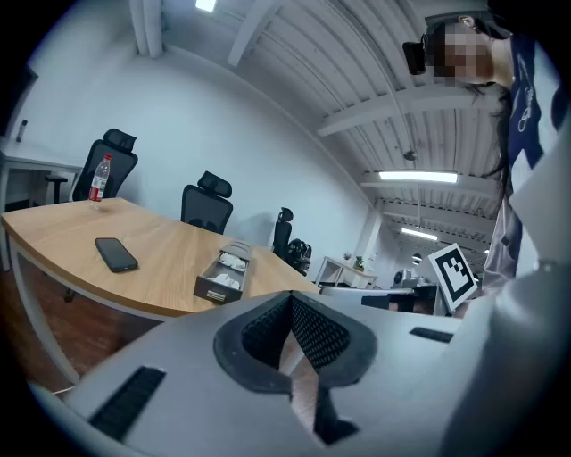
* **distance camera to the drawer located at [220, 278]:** 13.6 in
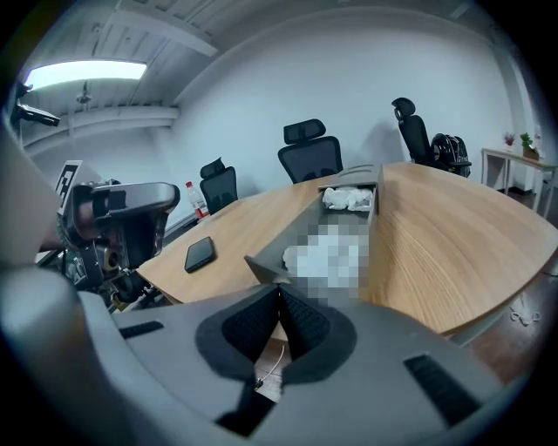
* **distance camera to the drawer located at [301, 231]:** 8.2 in
